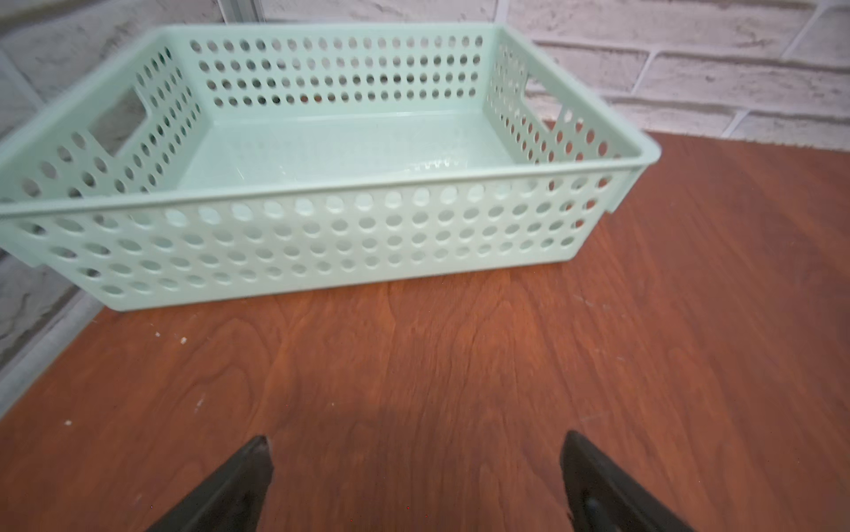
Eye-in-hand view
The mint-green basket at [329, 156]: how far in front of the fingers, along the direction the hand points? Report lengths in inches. Roughly 9.8 in.
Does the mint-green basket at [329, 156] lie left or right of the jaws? Going by the photo, left.
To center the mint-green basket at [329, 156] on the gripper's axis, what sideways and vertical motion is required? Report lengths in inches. You'd move 3.5 in to the left and 1.9 in up.
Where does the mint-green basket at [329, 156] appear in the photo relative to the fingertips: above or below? In the photo, the mint-green basket at [329, 156] is above the fingertips.
